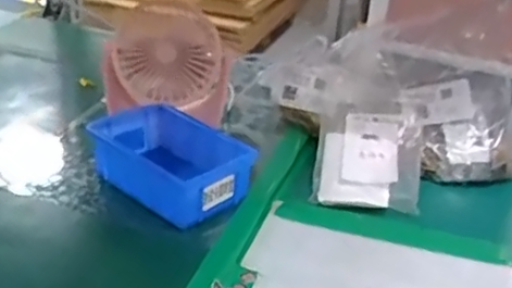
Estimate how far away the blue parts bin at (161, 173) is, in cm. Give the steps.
Opposite edges: (89, 123), (240, 201)
Actual span ~ 16.7 cm
Span in the image = sqrt((240 - 89)**2 + (201 - 123)**2) = 170 px
Focal length ~ 650 px
Distance from the camera = focal length * actual span / span in the image = 650 * 16.7 / 170 = 63.9 cm
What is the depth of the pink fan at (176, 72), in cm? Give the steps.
Opposite edges: (103, 63), (232, 63)
Actual span ~ 13.9 cm
Span in the image = 232 - 103 = 129 px
Distance from the camera = focal length * actual span / span in the image = 650 * 13.9 / 129 = 70.0 cm
